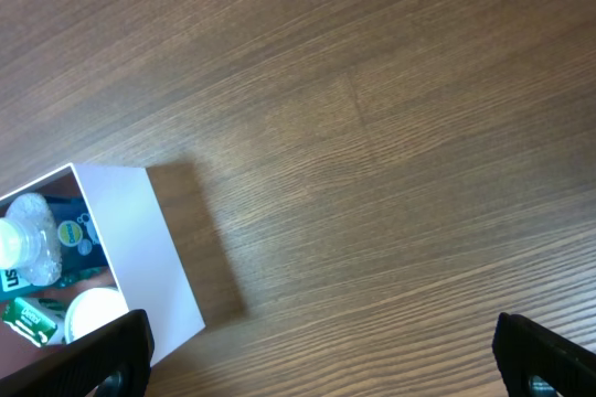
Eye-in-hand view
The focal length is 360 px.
Query: What's the distance from the claw tips to the box at pixel column 116, row 189, in m?
Result: 0.325 metres.
